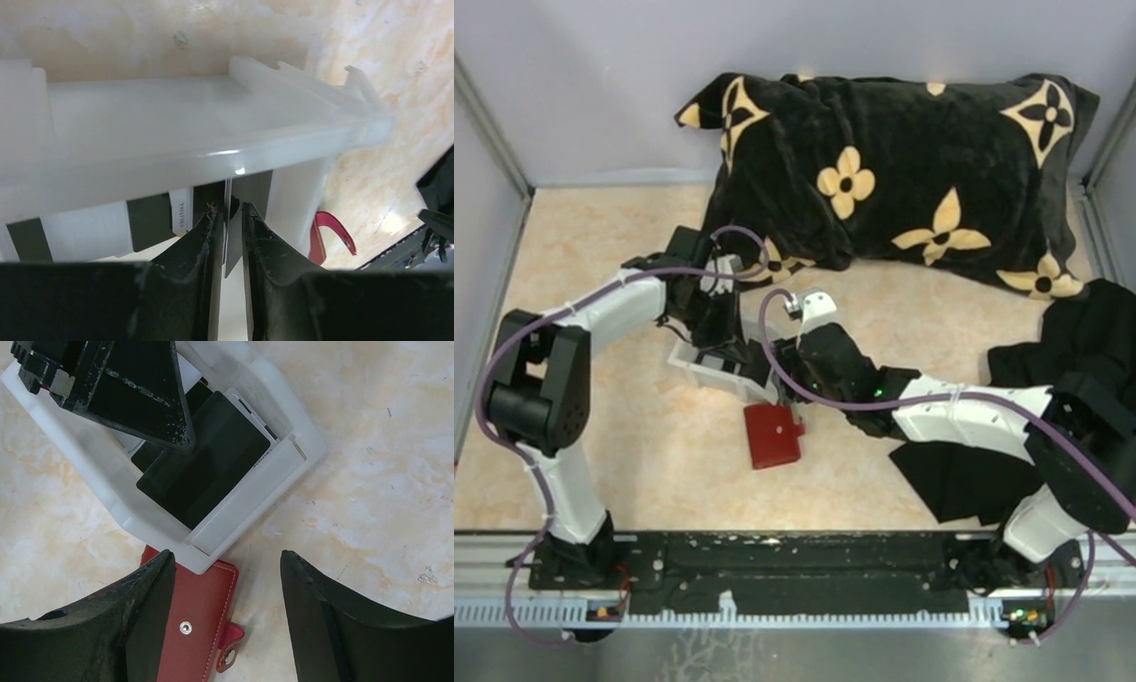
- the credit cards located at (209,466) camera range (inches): 8
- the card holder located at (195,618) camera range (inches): 9
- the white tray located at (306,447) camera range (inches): 8
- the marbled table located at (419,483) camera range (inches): 8
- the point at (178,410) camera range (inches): 7
